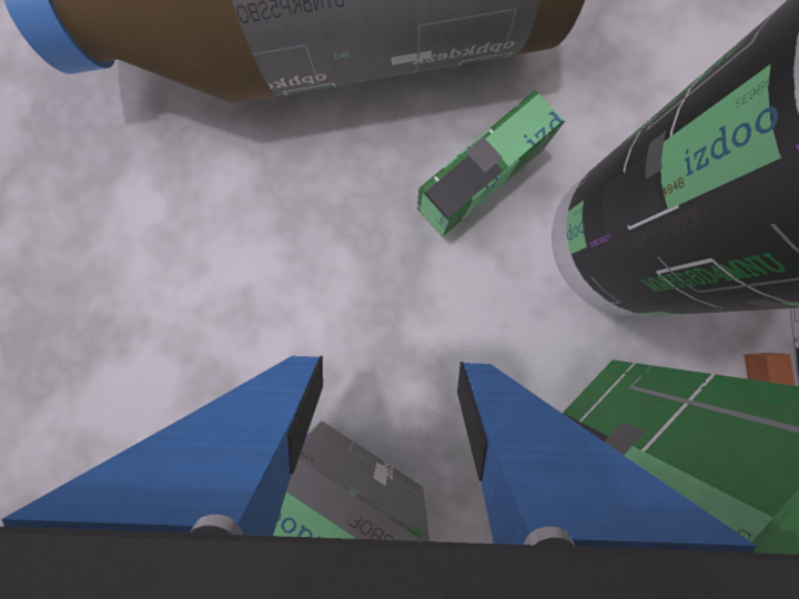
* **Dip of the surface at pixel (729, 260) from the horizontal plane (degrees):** 90
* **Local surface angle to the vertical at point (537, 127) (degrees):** 90
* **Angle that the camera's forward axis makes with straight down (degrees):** 5
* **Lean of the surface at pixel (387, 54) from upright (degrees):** 2
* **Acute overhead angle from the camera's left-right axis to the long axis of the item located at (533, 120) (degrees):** 41
